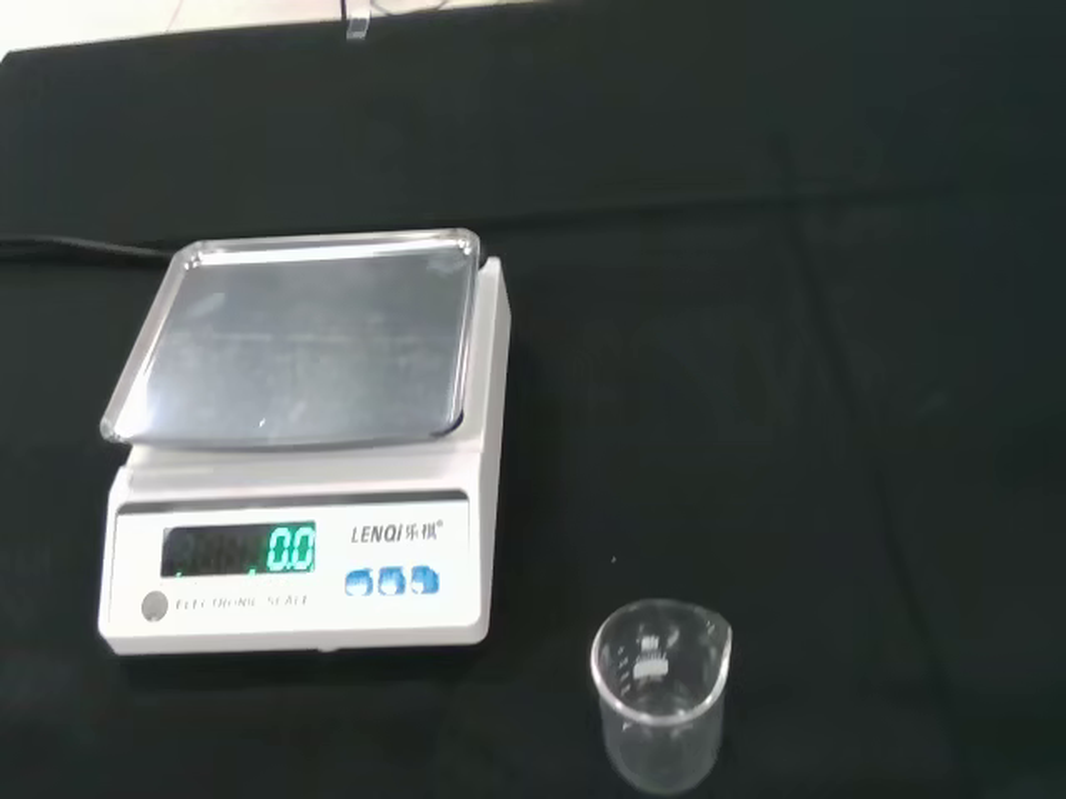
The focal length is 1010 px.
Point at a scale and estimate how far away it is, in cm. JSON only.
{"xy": [305, 406], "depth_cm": 51.8}
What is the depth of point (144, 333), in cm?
56.6
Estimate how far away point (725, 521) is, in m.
0.526
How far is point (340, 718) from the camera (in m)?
0.472
